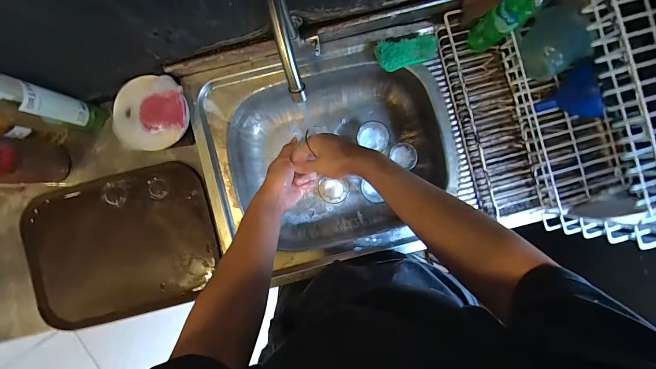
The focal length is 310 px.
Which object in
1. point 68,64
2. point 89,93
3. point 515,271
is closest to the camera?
point 515,271

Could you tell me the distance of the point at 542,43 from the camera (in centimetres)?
63.0

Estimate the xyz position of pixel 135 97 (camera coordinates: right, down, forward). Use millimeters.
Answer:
(-383, -172, 622)

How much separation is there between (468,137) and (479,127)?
39mm

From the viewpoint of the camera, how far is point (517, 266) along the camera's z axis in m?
0.310

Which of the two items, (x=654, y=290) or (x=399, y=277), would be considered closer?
(x=399, y=277)

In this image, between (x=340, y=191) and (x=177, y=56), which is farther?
(x=340, y=191)

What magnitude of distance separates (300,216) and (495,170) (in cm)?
45.5

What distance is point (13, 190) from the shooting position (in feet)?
2.195

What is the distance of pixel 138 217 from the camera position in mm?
678

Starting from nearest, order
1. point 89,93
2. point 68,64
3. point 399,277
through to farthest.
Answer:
point 399,277
point 68,64
point 89,93

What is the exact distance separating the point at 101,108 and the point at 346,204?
592mm

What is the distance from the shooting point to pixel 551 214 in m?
0.642

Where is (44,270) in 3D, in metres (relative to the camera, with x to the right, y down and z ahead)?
(-0.621, 0.188, 0.685)

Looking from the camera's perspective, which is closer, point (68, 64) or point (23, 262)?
point (68, 64)

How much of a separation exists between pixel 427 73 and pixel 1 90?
761 mm

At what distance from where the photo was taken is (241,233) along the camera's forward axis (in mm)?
456

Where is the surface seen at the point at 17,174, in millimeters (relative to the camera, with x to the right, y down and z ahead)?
(-586, -20, 590)

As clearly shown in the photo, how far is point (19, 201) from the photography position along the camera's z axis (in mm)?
679

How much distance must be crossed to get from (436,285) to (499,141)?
36.2 centimetres

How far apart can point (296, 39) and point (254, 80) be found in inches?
6.46

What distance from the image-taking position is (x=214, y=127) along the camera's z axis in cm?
67.7

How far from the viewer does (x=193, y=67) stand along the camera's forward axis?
24.02 inches
